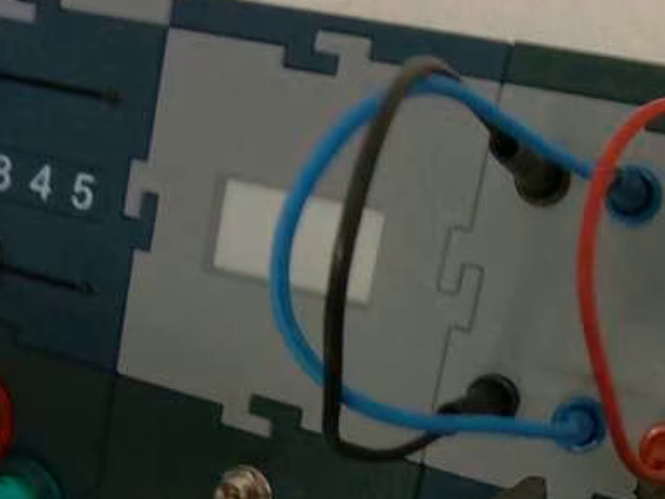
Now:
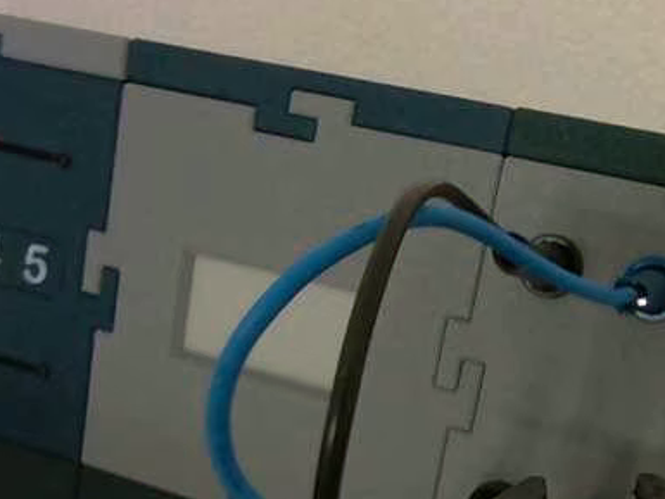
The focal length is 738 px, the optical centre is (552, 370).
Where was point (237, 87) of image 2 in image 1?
[269, 29]
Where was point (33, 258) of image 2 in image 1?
[81, 186]
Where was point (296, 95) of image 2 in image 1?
[320, 35]
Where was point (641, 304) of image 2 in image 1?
[621, 210]
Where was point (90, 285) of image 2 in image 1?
[132, 209]
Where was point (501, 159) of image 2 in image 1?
[500, 86]
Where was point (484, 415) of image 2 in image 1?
[482, 314]
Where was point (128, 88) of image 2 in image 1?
[172, 33]
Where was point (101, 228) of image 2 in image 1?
[143, 158]
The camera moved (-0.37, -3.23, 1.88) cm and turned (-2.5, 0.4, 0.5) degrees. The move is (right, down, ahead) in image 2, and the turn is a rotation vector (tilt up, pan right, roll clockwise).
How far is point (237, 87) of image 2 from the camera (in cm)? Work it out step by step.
In image 1: (269, 29)
Lens distortion: small
With the camera's turn undone = (269, 29) rotated by (2.5, -0.4, -0.5) degrees = (254, -9)
Parallax in y = -9 - 87 = -96 px
Pixels from centre = -9 - 370 = -379 px
Depth = (focal length × move down - pixels from centre × move ahead) / parallax = (738 × (-3.23) - (-379) × 1.88) / (-96) = (-2383.74 - (-712.52)) / (-96) = -1671.22 / (-96) = 17.4 cm
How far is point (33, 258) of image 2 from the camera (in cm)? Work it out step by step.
In image 1: (81, 186)
Lens distortion: small
With the camera's turn undone = (81, 186) rotated by (2.5, -0.4, -0.5) degrees = (66, 155)
Parallax in y = 155 - 258 = -103 px
Pixels from centre = 155 - 370 = -215 px
Depth = (focal length × move down - pixels from centre × move ahead) / parallax = (738 × (-3.23) - (-215) × 1.88) / (-103) = (-2383.74 - (-404.2)) / (-103) = -1979.54 / (-103) = 19.2 cm
